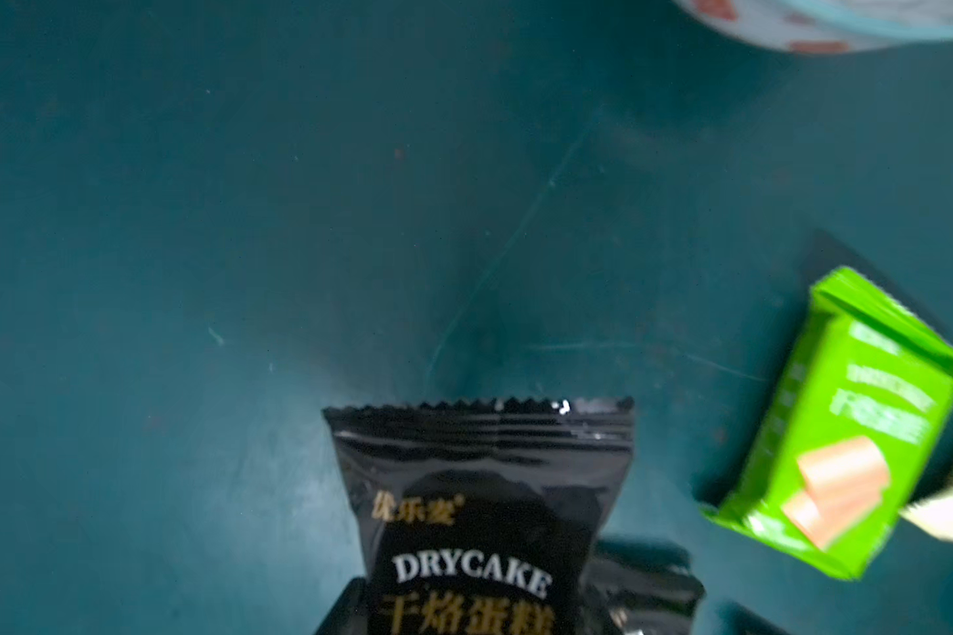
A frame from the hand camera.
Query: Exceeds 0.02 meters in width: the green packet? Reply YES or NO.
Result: YES.
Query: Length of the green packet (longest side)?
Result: 0.075 meters.
